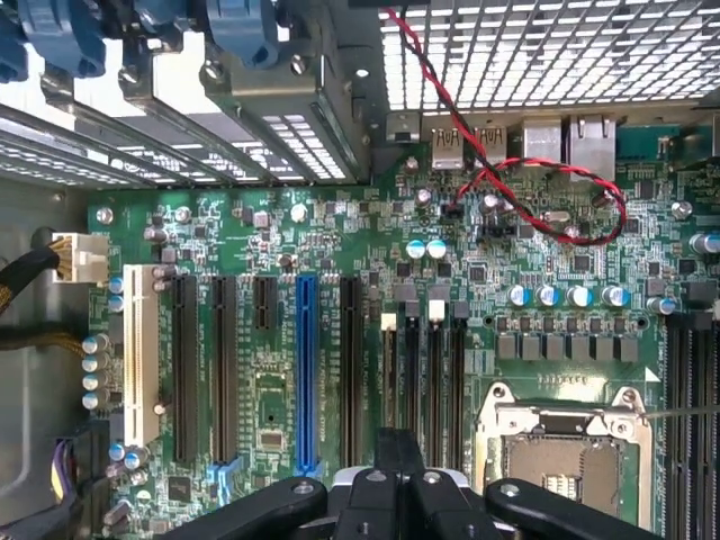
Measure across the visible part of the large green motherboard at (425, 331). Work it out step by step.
Real size ~ 23.8 cm
Edges: (159, 335), (666, 329)
Apparent size = sqrt((666 - 159)**2 + (335 - 329)**2) = 507 px
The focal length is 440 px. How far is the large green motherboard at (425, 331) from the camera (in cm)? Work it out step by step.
Distance = focal length * real size / apparent size = 440 * 23.8 / 507 = 20.7 cm
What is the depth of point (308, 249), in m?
0.213
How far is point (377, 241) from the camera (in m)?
0.209
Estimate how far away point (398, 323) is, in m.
0.207
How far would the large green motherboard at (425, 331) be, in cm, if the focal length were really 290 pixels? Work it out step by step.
Distance = focal length * real size / apparent size = 290 * 23.8 / 507 = 13.6 cm
